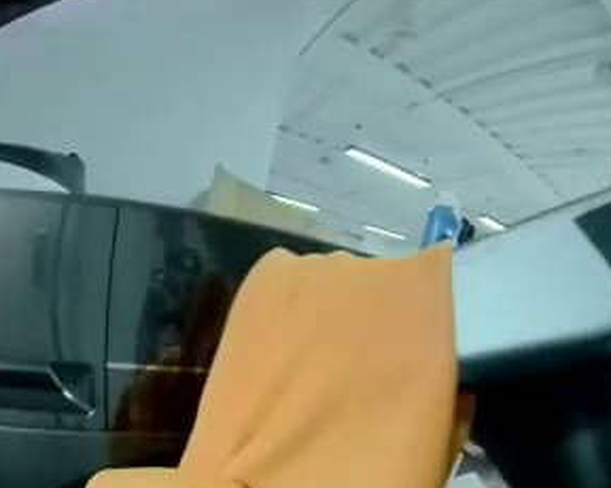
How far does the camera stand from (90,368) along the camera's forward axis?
0.146 meters

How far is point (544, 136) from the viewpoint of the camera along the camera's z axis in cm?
252.1

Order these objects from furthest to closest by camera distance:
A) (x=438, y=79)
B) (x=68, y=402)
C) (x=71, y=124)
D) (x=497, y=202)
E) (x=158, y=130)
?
1. (x=497, y=202)
2. (x=438, y=79)
3. (x=158, y=130)
4. (x=71, y=124)
5. (x=68, y=402)

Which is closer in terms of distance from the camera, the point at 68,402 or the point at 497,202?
the point at 68,402

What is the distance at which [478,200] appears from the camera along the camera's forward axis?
13.563ft

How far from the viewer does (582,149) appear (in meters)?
2.423

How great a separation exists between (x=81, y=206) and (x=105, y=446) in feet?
0.438

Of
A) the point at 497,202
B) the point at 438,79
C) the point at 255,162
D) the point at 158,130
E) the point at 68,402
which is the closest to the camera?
the point at 68,402

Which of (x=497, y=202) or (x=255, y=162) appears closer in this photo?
(x=255, y=162)

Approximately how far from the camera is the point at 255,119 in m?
1.521

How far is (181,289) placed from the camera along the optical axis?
0.169 metres

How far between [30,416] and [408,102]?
307.4 centimetres

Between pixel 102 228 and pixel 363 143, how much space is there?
3.614m

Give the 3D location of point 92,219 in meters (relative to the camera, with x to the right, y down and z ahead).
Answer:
(-0.110, -0.019, 0.158)

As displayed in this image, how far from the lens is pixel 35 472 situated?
0.123m

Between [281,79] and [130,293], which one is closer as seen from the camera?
[130,293]

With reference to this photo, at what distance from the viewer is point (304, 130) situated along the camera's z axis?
3525mm

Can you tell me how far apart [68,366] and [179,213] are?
10.2 centimetres

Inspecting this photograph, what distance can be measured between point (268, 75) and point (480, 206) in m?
3.784

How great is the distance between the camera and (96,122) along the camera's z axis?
111.1 cm

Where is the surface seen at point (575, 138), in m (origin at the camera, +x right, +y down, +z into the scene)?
(2.209, -1.072, 2.338)

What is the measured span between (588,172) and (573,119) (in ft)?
2.876

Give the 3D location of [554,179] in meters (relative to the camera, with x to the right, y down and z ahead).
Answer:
(2.594, -0.880, 3.049)
